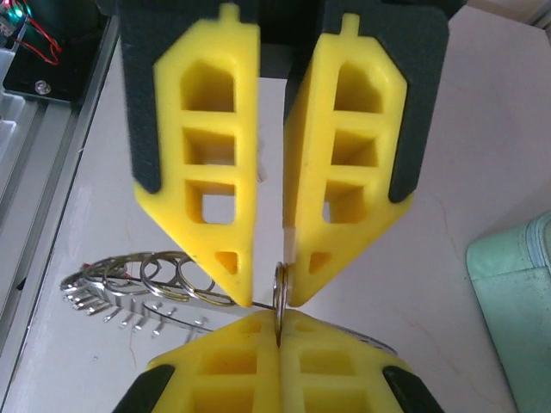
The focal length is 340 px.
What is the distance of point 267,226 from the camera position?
1.137ft

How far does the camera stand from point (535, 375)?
0.319 m

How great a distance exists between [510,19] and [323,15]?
0.805 metres

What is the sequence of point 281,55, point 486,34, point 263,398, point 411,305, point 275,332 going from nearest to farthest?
point 263,398
point 275,332
point 281,55
point 411,305
point 486,34

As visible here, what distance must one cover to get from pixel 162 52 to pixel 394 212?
0.059 metres

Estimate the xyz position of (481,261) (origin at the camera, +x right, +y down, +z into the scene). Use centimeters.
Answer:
(22.9, 6.1, 37.0)

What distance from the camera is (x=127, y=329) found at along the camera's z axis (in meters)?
0.281

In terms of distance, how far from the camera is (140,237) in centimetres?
31.1

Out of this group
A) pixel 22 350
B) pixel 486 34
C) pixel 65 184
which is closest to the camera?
pixel 22 350

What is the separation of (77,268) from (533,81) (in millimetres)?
717

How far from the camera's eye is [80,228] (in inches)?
11.82

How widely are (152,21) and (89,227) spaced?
285 mm

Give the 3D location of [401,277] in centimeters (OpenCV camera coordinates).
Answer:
(13.8, 7.7, 36.5)

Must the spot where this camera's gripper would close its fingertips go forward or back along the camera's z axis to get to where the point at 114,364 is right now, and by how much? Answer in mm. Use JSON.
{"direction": "forward", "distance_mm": 176}

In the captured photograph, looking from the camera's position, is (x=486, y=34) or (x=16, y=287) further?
(x=486, y=34)

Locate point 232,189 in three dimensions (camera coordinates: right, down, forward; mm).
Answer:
(-9, -4, 76)

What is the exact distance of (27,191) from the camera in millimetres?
301

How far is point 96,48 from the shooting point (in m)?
0.363

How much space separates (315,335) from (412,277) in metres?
0.330

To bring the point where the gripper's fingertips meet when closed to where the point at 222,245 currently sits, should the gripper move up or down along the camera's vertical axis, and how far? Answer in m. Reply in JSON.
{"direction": "up", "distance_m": 0.025}

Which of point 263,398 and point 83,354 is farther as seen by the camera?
point 83,354

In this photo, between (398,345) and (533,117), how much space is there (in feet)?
1.458

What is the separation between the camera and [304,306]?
0.326 metres

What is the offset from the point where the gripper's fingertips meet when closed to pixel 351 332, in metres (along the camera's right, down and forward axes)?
(0.074, 0.089, 0.234)

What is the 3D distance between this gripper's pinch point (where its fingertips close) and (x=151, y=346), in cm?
23.0

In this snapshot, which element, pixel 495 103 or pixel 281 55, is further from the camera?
pixel 495 103

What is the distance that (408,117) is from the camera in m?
0.072
